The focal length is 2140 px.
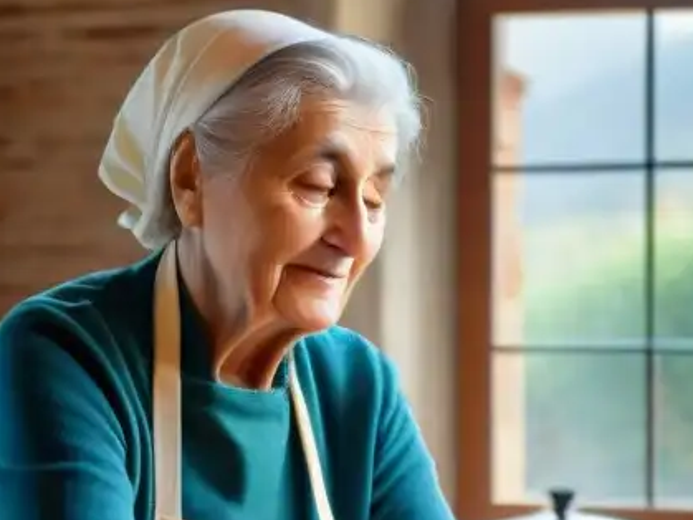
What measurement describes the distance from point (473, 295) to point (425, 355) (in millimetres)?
142

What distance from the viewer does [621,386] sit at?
3740 mm

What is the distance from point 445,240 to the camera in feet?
12.6

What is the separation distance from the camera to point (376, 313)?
3674 millimetres

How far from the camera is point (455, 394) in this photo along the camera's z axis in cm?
383

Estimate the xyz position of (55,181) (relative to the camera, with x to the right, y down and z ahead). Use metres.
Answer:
(-0.52, -0.14, 3.88)

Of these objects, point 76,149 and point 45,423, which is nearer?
point 45,423

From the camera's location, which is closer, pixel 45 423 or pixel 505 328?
pixel 45 423

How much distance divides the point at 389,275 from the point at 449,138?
0.32m

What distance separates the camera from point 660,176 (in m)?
3.72

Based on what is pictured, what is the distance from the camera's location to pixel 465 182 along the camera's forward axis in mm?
3861

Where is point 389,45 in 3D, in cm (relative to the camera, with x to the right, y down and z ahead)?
(8, -37, 378)

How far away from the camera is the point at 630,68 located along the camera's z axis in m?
3.77

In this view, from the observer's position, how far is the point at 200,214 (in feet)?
7.06

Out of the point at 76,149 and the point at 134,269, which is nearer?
the point at 134,269

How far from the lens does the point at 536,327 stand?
3838mm

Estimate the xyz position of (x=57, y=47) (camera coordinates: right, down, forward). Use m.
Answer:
(-0.52, -0.38, 3.89)

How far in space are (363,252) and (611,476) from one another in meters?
1.74

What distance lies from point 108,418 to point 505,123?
198 centimetres

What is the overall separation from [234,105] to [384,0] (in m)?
1.78

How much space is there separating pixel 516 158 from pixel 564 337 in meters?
0.34
